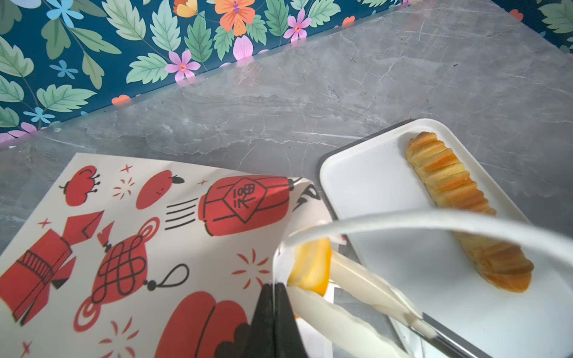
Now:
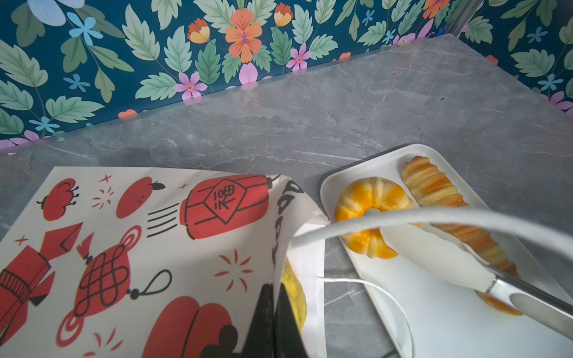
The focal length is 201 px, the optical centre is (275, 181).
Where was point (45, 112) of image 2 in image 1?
[38, 102]
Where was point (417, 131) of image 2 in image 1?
[425, 103]
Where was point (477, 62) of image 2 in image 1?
[499, 19]
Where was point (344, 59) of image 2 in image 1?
[348, 25]
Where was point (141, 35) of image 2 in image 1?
[124, 12]
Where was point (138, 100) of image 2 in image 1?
[130, 84]
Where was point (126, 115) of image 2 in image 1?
[119, 101]
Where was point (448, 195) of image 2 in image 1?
[454, 173]
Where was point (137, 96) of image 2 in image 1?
[128, 80]
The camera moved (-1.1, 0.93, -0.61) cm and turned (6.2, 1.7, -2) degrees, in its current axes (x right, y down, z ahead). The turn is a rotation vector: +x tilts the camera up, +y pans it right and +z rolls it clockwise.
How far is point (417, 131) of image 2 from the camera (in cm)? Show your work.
Match in image 1: (425, 103)
Lens distortion: small
With the camera's turn undone = (425, 103) rotated by (-6.2, -1.7, 2) degrees = (413, 133)
Shift in x = 413 - 417 = -4 px, too small to triangulate
Depth ~ 37.0 cm
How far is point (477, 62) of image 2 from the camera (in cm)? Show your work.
Match in image 1: (499, 19)
Lens distortion: small, but non-square pixels can throw off triangulation
Depth ~ 47.5 cm
